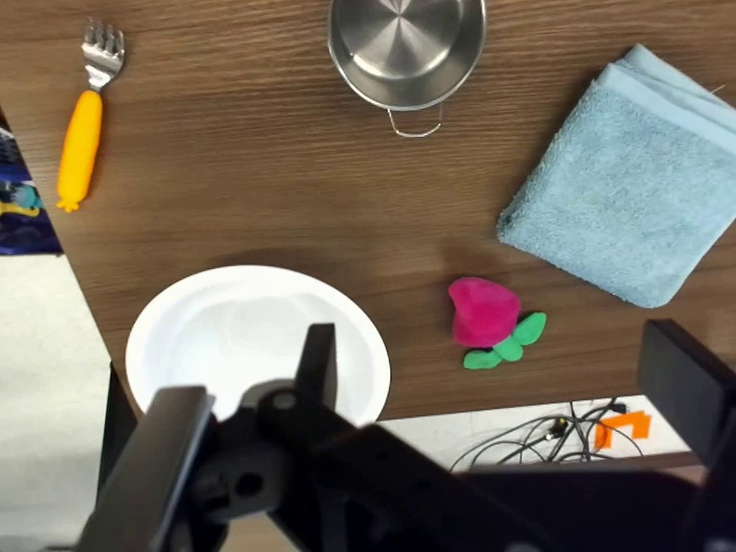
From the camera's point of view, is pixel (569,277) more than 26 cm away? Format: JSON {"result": true}
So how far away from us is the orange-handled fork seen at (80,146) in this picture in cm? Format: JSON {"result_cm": 42.3}
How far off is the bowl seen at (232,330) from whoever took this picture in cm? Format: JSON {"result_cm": 50.1}
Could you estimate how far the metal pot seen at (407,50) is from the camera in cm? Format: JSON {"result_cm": 38.6}
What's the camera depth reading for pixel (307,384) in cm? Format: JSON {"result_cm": 12.5}
